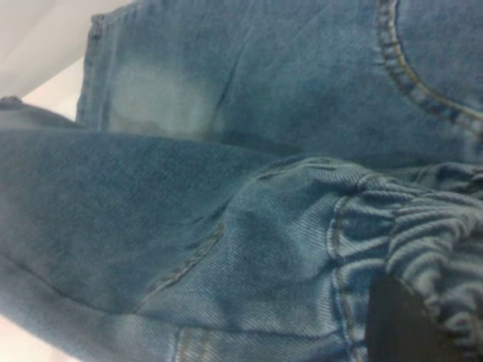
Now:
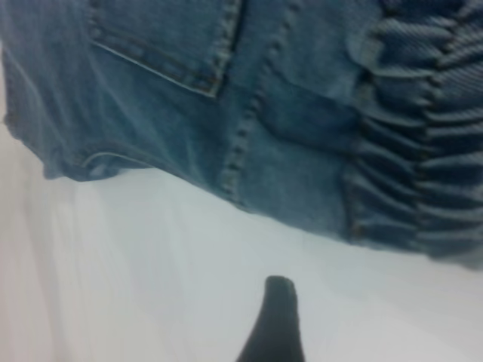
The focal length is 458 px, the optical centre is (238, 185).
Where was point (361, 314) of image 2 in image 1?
out of view
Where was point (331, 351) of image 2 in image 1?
out of view
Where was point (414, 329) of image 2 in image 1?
out of view
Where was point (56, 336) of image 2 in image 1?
out of view
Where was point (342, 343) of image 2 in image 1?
out of view
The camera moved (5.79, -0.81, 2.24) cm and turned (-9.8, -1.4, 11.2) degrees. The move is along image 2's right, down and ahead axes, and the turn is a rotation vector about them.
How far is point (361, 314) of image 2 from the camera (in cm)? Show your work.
Match in image 1: out of view, so can't triangulate
Estimated depth ~ 20.7 cm
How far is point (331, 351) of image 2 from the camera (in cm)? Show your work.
Match in image 1: out of view, so can't triangulate
Estimated depth ~ 22.5 cm
